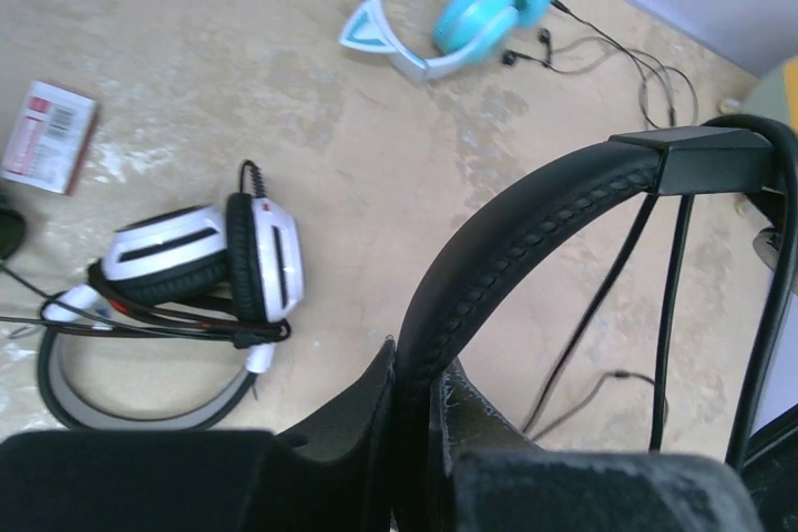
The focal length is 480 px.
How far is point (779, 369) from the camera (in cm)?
76.3
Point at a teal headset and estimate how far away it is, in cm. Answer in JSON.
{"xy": [476, 22], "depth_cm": 44.3}
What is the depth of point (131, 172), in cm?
38.0
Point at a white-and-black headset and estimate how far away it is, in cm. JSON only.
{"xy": [195, 248], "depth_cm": 31.8}
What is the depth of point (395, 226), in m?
0.482
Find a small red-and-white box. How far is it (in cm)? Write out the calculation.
Pixel: (59, 111)
Endpoints: (32, 184), (65, 91)
Size in pixels = √((65 - 32)² + (184 - 91)²) = 99 px
Real size ≈ 7.3 cm
Depth = focal length × real size / size in pixels = 480 × 7.3 / 99 = 35.4 cm
